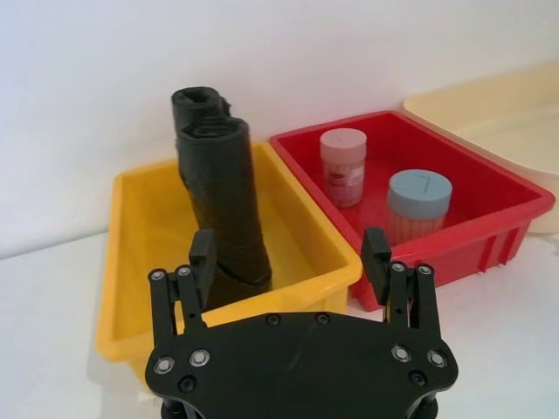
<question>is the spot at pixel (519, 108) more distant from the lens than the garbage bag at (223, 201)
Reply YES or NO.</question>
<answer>YES</answer>
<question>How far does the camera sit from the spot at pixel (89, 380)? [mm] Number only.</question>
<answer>271</answer>
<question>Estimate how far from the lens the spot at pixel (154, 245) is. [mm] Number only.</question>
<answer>391</answer>
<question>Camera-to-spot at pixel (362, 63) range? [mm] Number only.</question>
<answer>444</answer>
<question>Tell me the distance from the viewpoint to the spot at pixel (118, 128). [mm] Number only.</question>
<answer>361</answer>
